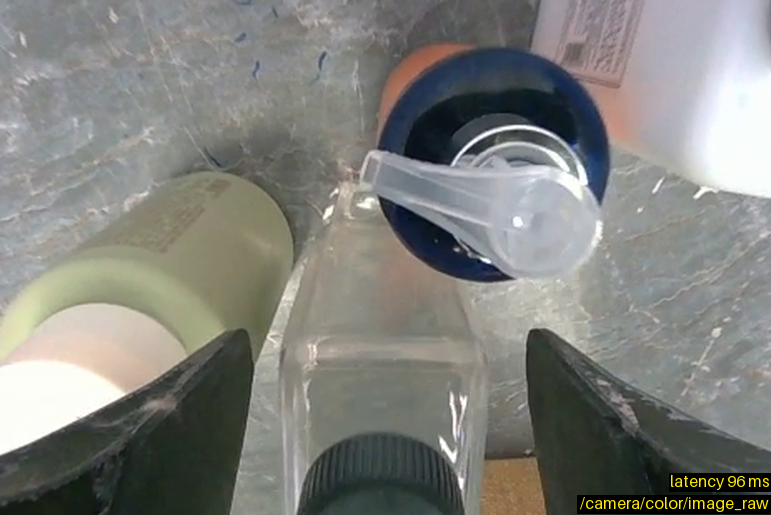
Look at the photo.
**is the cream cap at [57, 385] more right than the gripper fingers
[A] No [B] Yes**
A

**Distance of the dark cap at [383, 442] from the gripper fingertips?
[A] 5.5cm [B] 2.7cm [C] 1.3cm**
B

